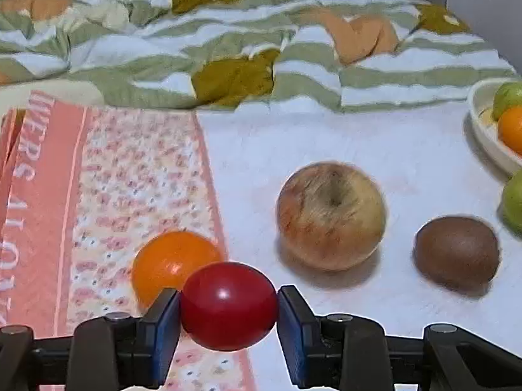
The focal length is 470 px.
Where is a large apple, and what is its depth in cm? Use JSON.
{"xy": [332, 215], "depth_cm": 28.5}
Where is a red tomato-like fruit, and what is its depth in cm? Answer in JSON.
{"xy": [227, 300], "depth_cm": 14.1}
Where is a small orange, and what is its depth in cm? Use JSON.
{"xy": [167, 260], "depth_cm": 26.9}
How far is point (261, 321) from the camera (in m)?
0.14
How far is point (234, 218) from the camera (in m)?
0.35
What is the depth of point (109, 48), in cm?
89.9
